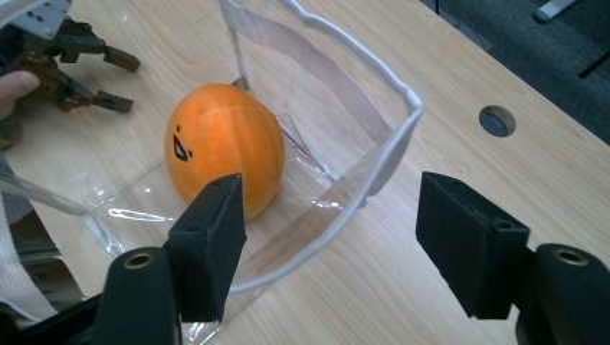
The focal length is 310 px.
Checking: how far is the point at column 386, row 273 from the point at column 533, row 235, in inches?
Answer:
around 7.2 inches
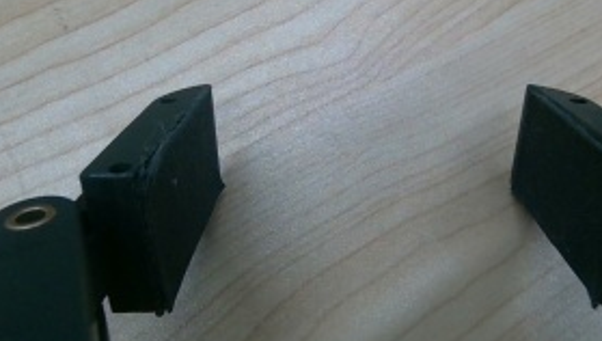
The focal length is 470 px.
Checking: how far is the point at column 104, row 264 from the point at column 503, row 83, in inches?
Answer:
around 3.7 inches
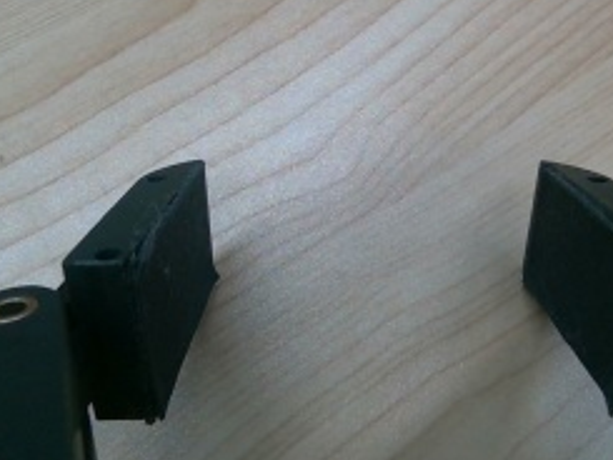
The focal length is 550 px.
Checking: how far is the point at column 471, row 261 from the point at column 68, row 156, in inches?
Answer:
around 3.4 inches
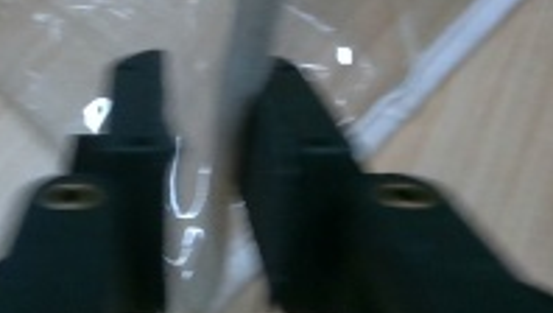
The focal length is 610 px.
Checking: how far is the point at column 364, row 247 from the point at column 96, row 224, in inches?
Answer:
around 1.3 inches
